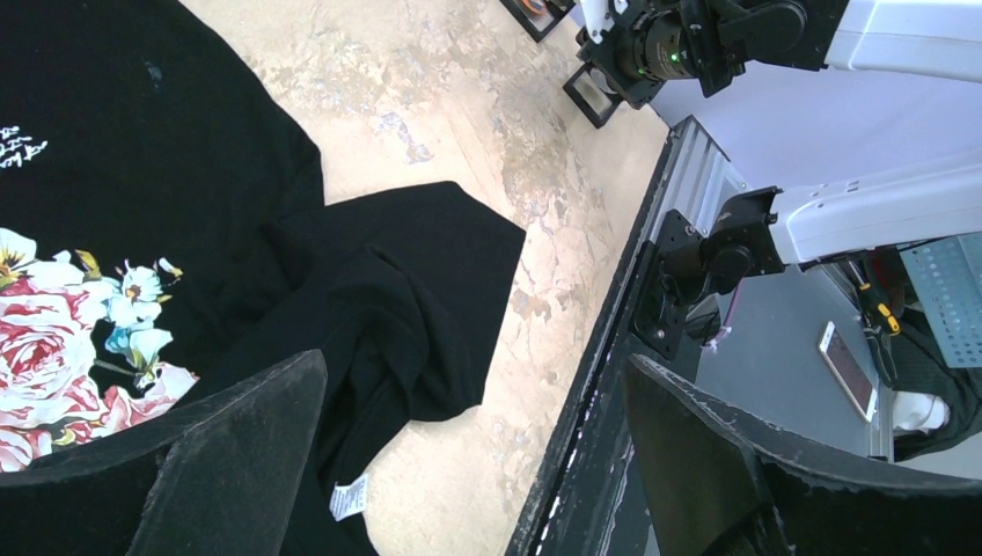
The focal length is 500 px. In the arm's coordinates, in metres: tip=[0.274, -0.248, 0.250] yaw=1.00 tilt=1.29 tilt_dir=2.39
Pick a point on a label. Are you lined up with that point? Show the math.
Label: pixel (349, 498)
Spot straight below the gripper: (302, 432)
Offset right in the image ≈ 0.030 m
Offset up in the image ≈ -0.041 m
Image right, in the arm's axes = (cos(yaw), sin(yaw)) = (cos(1.00), sin(1.00)) = (0.540, 0.841)
Image up, in the arm's axes = (-sin(yaw), cos(yaw)) = (-0.841, 0.540)
Move = offset right × image right + offset up × image up = 0.030 × (0.540, 0.841) + (-0.041) × (-0.841, 0.540) = (0.051, 0.003) m
Goal = tip + move = (0.274, -0.248) + (0.051, 0.003) = (0.325, -0.245) m
Distance to move = √(0.051² + 0.003²) = 0.051 m
Lined up (within 0.02 m)? 0.051 ≥ 0.02, so no
